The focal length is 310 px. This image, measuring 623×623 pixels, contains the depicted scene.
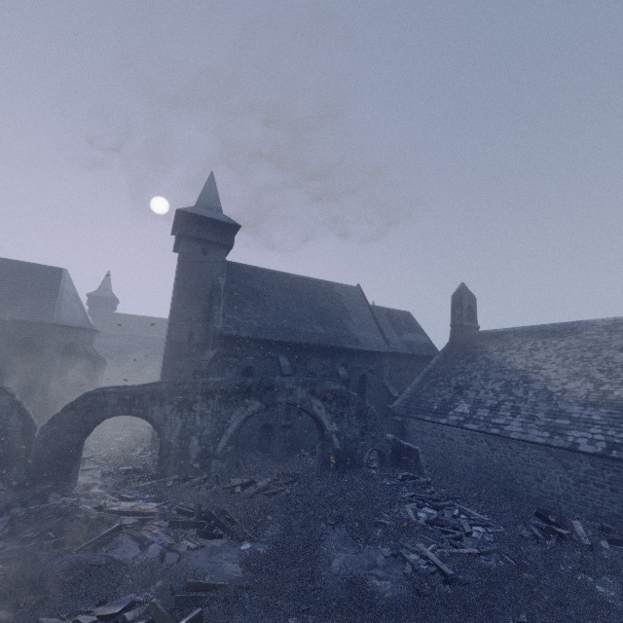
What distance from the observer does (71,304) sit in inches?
942

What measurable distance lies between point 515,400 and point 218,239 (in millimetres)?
20581

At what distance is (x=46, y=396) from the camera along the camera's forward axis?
802 inches

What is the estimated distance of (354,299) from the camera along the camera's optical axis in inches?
1083

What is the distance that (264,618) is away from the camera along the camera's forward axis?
21.5 feet

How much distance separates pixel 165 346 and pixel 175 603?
15.3 meters

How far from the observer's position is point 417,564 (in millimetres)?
8547

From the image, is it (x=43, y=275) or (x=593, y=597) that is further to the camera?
(x=43, y=275)

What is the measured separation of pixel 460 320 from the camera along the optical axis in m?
24.6

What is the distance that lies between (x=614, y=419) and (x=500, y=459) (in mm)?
4844

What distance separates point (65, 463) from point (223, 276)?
43.9ft

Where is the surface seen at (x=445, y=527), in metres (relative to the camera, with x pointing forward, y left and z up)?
(10.89, -4.68, -7.54)

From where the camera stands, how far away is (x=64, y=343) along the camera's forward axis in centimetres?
2248

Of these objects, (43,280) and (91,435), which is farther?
(43,280)

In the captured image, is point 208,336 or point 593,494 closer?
point 593,494

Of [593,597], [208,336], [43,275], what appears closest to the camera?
[593,597]

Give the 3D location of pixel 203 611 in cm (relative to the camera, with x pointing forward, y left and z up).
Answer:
(643, 222, -620)

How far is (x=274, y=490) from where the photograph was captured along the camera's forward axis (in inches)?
500

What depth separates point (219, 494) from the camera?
12078 millimetres

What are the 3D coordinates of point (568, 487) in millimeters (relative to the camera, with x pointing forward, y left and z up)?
(12453, -10293, -7024)

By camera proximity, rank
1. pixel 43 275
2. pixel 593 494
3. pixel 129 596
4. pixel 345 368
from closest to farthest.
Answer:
pixel 129 596, pixel 593 494, pixel 345 368, pixel 43 275

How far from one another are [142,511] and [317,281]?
2012cm

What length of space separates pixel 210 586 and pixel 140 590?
156cm
